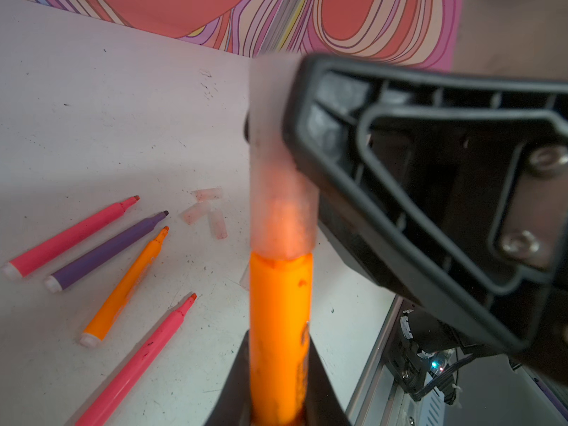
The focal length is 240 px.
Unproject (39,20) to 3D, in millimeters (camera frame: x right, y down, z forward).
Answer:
(-370, -273, 340)

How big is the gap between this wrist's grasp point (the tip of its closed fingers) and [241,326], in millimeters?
192

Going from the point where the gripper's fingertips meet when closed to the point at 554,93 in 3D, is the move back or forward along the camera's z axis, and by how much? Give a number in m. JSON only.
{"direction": "back", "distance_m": 0.034}

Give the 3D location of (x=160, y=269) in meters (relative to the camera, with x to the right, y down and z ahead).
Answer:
(-0.133, 0.056, 0.251)

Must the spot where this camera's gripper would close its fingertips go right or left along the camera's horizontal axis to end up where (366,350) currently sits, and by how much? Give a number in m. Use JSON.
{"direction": "right", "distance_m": 0.124}

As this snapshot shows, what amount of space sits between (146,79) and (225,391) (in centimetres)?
48.3

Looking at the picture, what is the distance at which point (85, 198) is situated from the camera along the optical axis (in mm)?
245

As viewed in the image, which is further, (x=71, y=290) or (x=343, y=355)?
(x=343, y=355)

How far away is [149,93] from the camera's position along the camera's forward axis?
0.389m

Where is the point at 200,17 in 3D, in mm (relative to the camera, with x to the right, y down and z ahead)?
(-207, -455, 576)

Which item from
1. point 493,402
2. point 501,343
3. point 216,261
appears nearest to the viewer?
point 501,343

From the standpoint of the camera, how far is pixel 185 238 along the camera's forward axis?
28.6cm

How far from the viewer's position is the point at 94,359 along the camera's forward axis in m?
0.187

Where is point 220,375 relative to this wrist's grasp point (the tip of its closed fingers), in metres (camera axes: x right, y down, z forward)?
(-0.058, 0.098, 0.137)

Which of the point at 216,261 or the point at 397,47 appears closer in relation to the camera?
the point at 216,261

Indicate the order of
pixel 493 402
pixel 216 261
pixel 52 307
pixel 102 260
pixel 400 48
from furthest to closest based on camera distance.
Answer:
pixel 400 48, pixel 493 402, pixel 216 261, pixel 102 260, pixel 52 307

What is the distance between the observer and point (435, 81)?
0.169 feet

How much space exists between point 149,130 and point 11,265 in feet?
0.743

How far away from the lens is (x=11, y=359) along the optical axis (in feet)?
0.533

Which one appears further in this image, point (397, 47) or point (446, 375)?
point (397, 47)

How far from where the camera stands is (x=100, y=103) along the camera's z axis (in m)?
0.321

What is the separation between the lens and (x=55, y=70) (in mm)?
308

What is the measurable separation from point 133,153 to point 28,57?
0.178 metres

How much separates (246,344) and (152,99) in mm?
425

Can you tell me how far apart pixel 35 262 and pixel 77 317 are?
5.4 centimetres

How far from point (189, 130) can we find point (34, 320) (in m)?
0.299

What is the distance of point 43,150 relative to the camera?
0.247m
